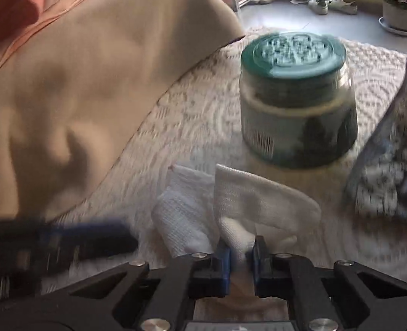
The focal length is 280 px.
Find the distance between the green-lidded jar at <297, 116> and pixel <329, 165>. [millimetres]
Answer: My estimate is 58mm.
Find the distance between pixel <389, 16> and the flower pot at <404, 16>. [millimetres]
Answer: My estimate is 101mm.
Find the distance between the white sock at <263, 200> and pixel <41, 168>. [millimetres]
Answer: My estimate is 215mm.
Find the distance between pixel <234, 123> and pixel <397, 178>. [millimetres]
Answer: My estimate is 143mm.
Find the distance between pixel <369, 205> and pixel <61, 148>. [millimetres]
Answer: My estimate is 257mm.
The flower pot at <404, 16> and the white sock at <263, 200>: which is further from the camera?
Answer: Looks like the flower pot.
